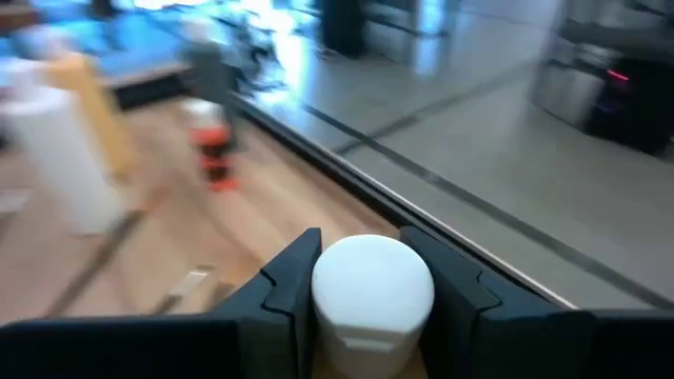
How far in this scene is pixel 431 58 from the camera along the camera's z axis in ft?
10.878

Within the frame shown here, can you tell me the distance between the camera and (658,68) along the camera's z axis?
1.835 metres

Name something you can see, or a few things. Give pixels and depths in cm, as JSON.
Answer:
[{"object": "white cap", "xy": [371, 293], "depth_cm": 7.3}]

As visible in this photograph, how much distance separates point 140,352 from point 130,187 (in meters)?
0.429

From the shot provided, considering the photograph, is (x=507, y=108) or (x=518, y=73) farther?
(x=518, y=73)

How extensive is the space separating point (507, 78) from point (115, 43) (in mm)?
3842

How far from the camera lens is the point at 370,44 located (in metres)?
3.592

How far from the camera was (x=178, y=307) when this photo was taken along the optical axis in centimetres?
27.7

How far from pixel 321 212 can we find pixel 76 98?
0.279 meters

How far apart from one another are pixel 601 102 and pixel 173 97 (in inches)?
97.04

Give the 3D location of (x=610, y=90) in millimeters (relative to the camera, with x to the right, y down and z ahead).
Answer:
(1655, -577, 2033)

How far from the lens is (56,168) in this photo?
291mm

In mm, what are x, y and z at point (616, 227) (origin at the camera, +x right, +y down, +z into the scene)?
(1271, 189, 1526)

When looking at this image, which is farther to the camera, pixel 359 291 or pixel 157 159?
pixel 157 159

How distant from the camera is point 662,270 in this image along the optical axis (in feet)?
4.410

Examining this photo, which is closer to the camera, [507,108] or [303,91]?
[507,108]

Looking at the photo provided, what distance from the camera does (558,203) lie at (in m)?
1.655

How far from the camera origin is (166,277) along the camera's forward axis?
30.1cm
